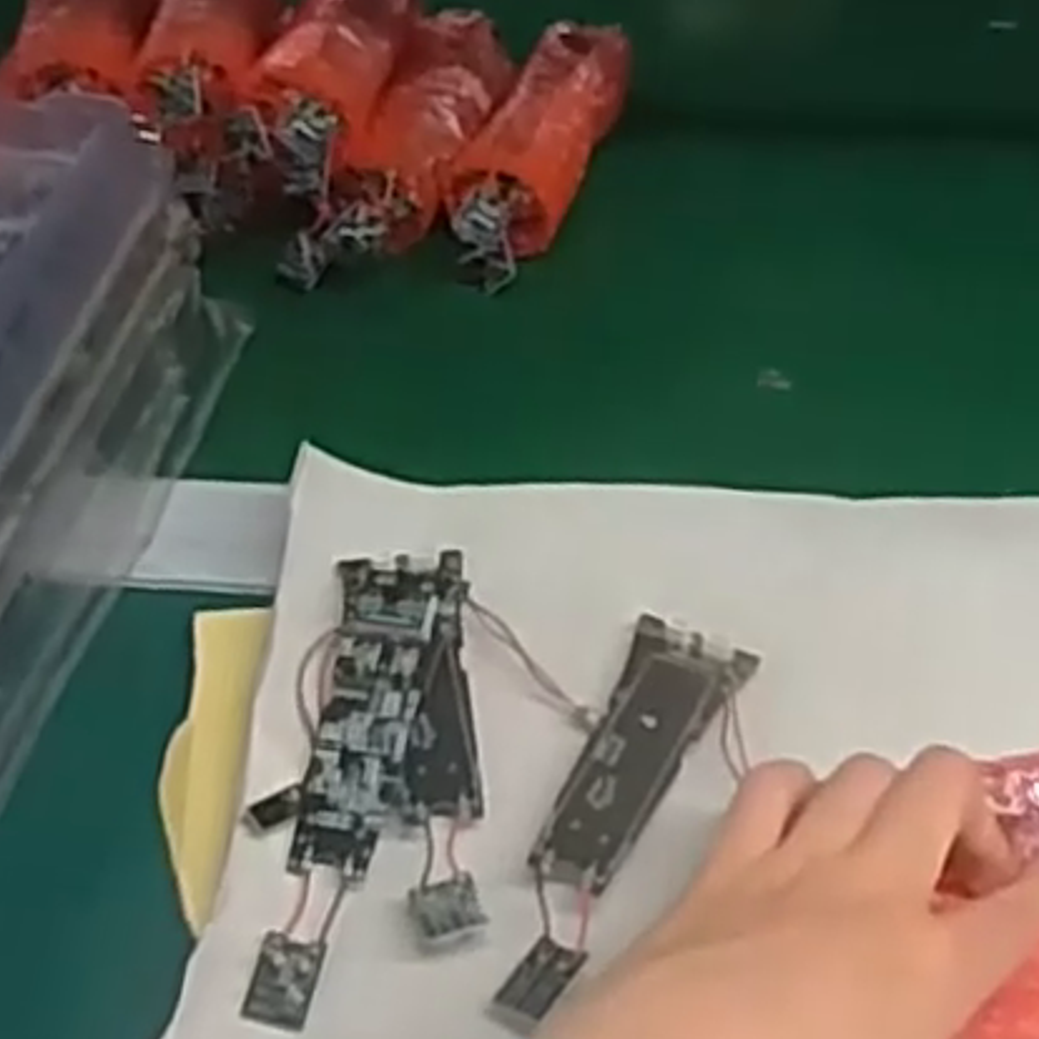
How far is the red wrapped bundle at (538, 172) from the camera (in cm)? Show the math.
Edges: (615, 28), (482, 286)
Real span ≈ 10.9 cm
Span in pixels = sqrt((615 - 482)^2 + (286 - 28)^2) = 290 px
Focal length ≈ 1560 px
Depth = focal length * real span / span in pixels = 1560 * 10.9 / 290 = 58.6 cm
